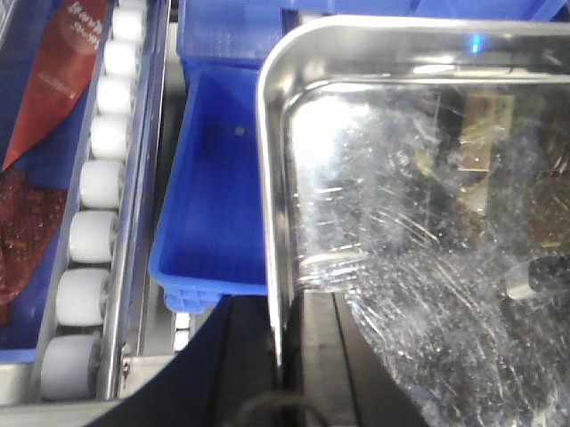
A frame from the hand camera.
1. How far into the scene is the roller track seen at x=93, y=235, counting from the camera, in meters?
Around 0.263m.
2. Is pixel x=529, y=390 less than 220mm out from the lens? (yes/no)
Yes.
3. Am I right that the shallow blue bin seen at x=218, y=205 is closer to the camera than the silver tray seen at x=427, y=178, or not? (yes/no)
No.
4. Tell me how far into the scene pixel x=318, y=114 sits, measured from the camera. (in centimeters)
It's about 16.9cm away.
